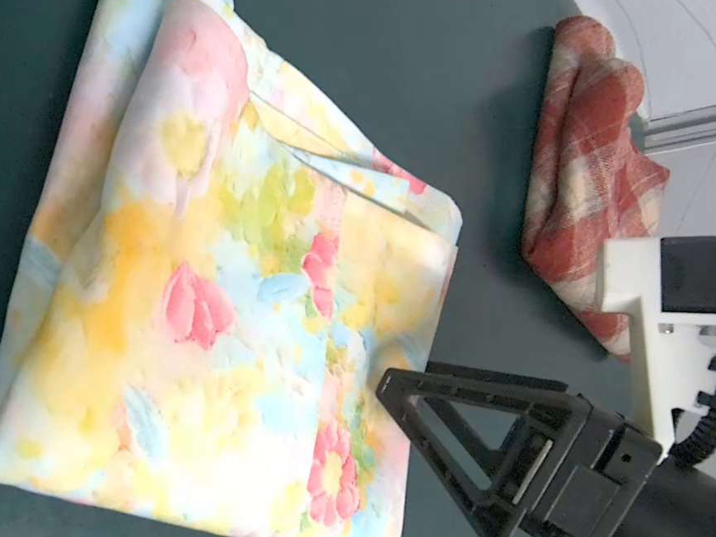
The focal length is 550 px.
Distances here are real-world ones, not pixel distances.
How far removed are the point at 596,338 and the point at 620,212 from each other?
111mm

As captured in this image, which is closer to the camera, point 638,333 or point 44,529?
point 44,529

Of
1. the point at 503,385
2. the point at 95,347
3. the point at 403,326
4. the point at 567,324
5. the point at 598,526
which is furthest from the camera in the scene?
the point at 567,324

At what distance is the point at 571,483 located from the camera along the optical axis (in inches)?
9.12

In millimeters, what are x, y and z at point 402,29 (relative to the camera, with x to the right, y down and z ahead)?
(21, -136, 368)

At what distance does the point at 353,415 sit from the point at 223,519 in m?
0.09

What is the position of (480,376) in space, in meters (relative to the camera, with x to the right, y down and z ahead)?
(0.051, 0.046, 0.271)

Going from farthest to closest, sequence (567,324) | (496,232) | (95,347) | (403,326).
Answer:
(567,324) → (496,232) → (403,326) → (95,347)

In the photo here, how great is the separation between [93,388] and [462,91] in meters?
0.34

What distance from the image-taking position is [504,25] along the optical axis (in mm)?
491

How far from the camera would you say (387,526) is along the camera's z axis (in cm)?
28.2

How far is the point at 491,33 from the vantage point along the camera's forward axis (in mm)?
469

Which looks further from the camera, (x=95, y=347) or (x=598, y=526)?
(x=598, y=526)

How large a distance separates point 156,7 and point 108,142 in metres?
0.05

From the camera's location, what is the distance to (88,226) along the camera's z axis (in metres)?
0.17

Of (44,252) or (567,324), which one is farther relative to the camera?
(567,324)

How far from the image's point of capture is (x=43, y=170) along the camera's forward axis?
17.2cm

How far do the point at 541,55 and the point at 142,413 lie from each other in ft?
1.60

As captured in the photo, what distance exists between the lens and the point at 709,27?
69.9 cm

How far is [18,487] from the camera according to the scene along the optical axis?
154mm

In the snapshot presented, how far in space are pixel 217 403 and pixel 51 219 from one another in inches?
3.35

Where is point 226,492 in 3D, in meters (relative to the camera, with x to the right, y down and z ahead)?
(-0.049, 0.079, 0.197)

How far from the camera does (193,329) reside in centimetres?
19.1
